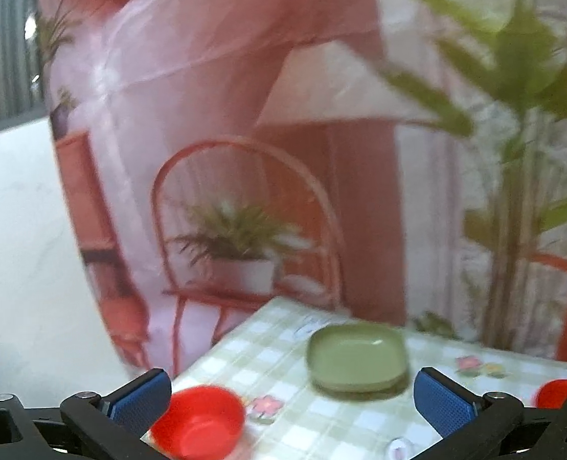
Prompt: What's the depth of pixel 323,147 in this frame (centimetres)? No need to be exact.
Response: 59 centimetres

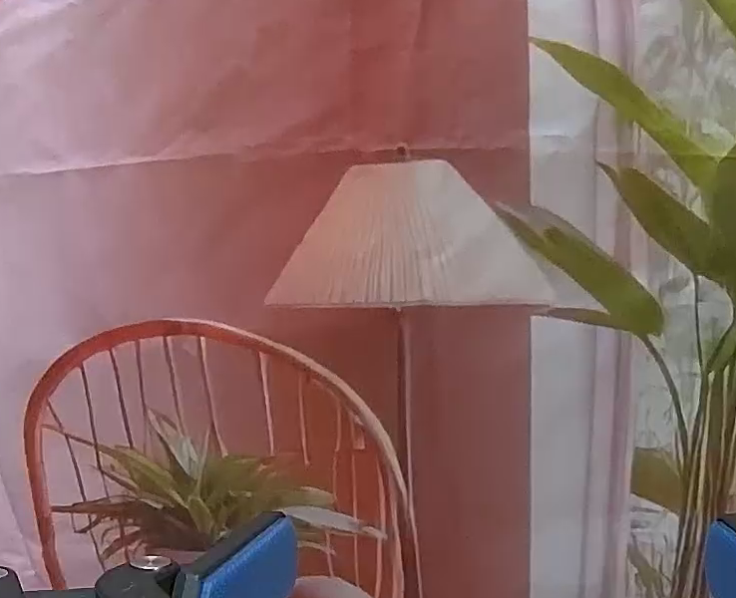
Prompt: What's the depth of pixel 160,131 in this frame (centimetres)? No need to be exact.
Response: 58 centimetres

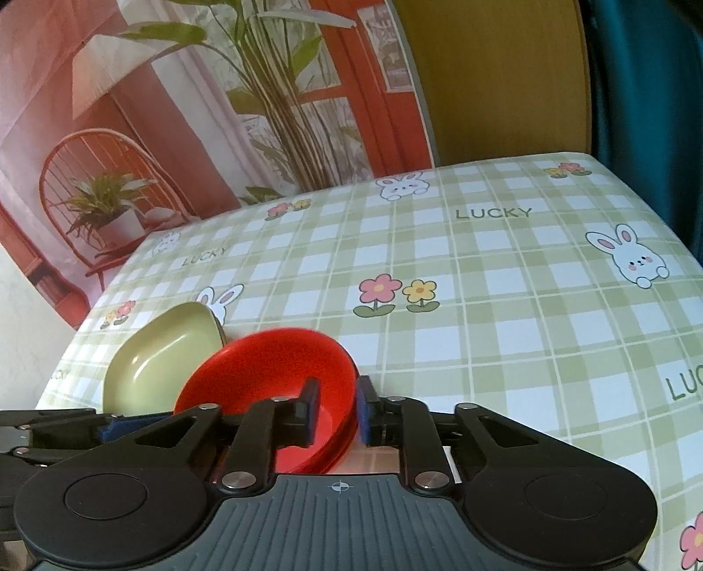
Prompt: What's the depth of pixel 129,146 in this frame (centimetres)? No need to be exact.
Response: 51 centimetres

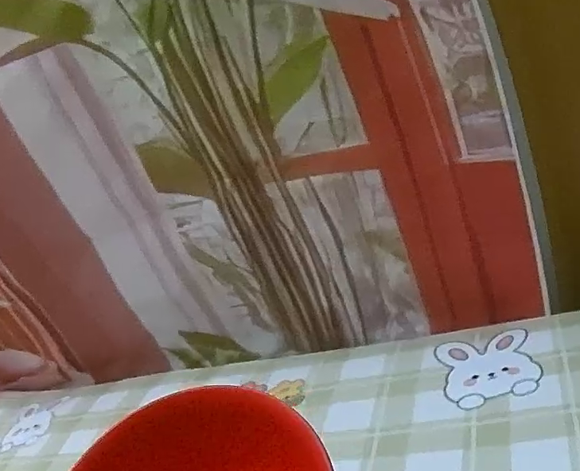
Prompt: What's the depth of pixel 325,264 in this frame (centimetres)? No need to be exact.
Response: 53 centimetres

